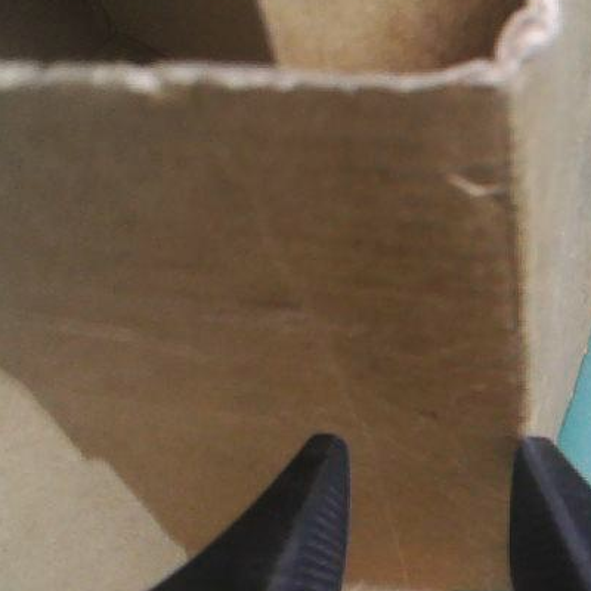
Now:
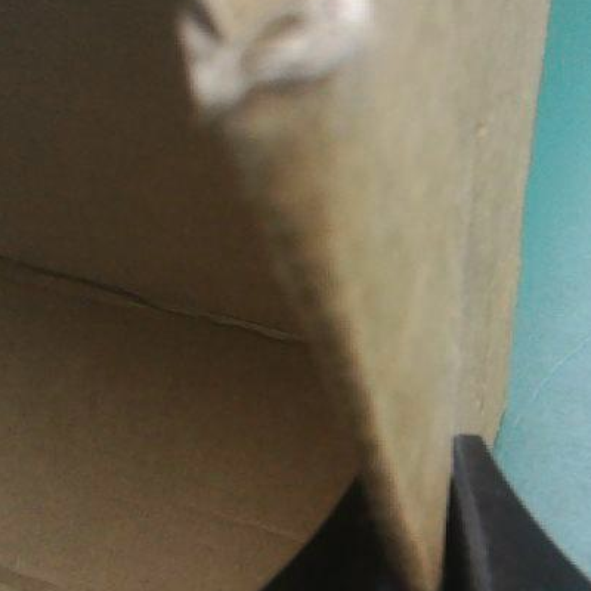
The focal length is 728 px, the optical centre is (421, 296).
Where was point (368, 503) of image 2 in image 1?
on the gripper
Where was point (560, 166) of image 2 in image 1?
out of view
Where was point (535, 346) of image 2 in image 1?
out of view
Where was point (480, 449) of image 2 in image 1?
on the gripper
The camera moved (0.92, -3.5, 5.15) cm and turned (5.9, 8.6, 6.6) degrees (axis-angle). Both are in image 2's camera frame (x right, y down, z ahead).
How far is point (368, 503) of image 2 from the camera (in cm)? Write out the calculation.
Match in image 1: it moves with the camera, so can't triangulate
Depth ≈ 9.3 cm
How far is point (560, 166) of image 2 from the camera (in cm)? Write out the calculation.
Match in image 1: out of view, so can't triangulate
Depth ≈ 28.4 cm
